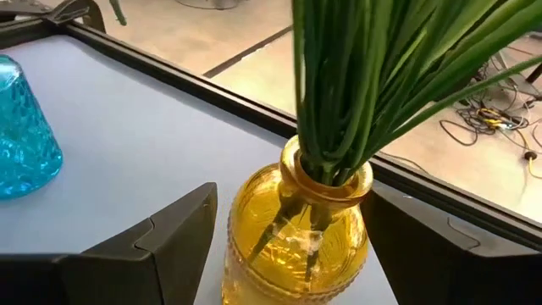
depth of point column 109, row 132 - 25.7 centimeters
distance camera to point column 480, row 97 - 237.1 centimeters
closest between point column 41, row 67 and point column 451, row 153 - Point column 41, row 67
foreground pick, point column 52, row 156 vs point column 373, row 66 - Point column 373, row 66
point column 186, row 32 camera depth - 228.2 centimeters
point column 41, row 67 / point column 186, row 32 distance - 220.4 centimeters
